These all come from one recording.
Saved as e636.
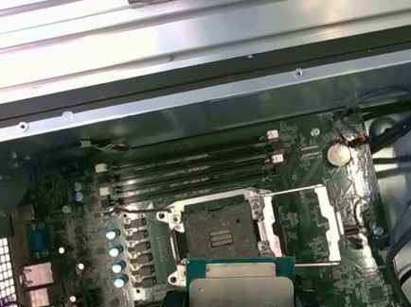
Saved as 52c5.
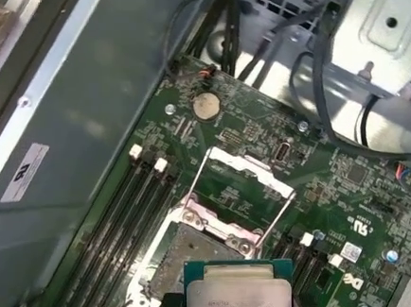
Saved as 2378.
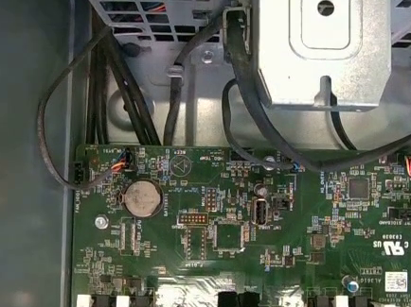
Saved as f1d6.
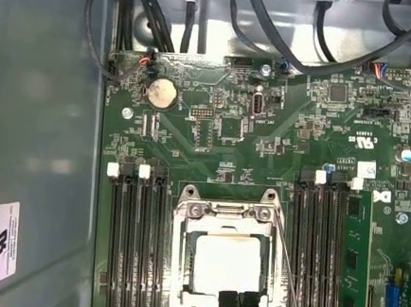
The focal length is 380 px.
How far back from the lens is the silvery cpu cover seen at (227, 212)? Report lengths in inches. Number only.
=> 9.9
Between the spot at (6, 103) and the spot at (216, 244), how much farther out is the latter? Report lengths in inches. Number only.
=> 4.0
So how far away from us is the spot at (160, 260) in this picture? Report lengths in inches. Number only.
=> 10.0
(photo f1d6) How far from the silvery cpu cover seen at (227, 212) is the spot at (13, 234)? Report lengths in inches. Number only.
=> 5.3
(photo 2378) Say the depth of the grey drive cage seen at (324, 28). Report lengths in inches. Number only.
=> 5.3
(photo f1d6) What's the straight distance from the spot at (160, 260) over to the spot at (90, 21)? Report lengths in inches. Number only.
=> 6.3
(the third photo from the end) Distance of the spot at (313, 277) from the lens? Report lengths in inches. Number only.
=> 10.3
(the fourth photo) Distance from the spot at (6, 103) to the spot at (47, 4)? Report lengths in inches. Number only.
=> 2.3
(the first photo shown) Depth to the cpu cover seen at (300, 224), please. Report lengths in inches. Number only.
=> 12.6
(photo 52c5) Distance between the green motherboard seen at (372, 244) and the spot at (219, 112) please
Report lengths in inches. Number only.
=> 5.9
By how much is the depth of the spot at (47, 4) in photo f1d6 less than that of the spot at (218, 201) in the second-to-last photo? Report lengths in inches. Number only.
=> 1.5
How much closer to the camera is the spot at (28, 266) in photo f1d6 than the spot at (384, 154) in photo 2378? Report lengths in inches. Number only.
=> 1.3
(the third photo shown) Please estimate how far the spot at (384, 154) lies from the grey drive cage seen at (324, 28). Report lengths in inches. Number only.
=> 3.9
